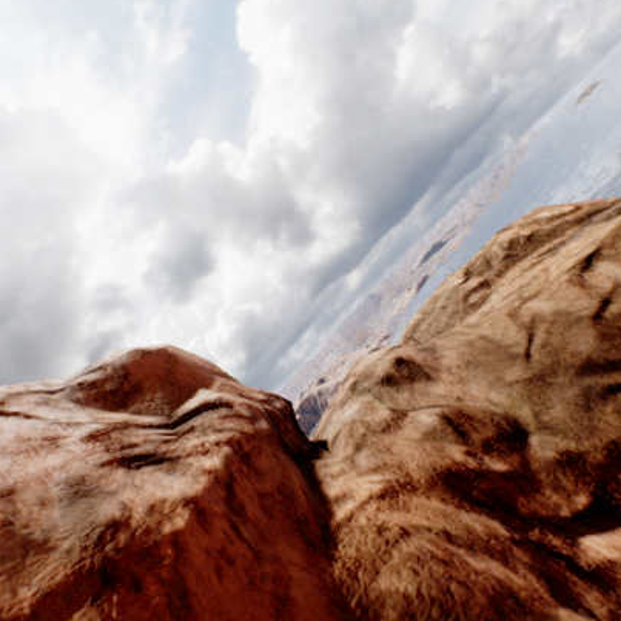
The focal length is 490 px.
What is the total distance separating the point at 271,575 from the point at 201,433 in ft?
7.21

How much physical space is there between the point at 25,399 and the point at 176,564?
3968 mm

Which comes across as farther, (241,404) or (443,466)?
(241,404)

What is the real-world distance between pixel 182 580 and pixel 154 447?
2178 mm

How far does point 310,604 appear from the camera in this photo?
376 cm

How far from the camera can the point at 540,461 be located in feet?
18.5

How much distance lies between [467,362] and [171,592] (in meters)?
6.07

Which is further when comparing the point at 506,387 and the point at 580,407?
the point at 506,387

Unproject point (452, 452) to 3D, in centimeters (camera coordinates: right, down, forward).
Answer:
(175, 178, 603)

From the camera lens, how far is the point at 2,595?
2.96 metres

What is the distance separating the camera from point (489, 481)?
546 centimetres

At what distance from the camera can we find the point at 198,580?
132 inches

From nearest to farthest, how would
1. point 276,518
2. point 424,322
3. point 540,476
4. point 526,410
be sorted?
point 276,518 → point 540,476 → point 526,410 → point 424,322

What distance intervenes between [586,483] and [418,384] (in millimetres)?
3233

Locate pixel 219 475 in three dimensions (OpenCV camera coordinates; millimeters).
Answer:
(-879, 1607, 4603)

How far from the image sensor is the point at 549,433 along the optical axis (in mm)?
6099

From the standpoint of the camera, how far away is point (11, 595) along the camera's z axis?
2.97 meters

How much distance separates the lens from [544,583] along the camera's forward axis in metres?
4.05

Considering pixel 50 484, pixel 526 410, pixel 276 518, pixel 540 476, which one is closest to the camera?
pixel 50 484

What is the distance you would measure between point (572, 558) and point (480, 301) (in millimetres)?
7015

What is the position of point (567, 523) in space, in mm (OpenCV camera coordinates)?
(2578, 2157, 4874)

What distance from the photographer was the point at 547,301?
24.4 ft

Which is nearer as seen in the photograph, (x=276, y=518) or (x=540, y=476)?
(x=276, y=518)
